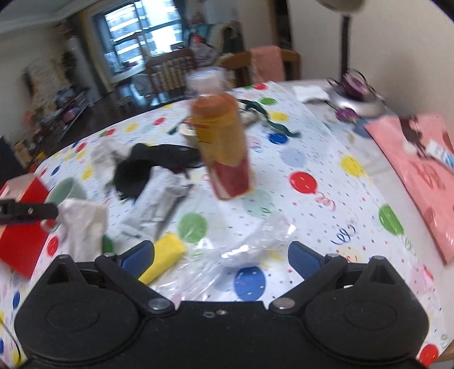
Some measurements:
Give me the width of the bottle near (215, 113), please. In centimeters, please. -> The width across the bottle near (215, 113) works out to 5.8 centimetres.
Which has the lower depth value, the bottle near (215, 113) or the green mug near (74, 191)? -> Between the bottle near (215, 113) and the green mug near (74, 191), the one more in the foreground is the bottle.
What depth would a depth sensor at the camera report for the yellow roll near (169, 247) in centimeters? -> Measured from the camera, the yellow roll near (169, 247) is 26.3 centimetres away.
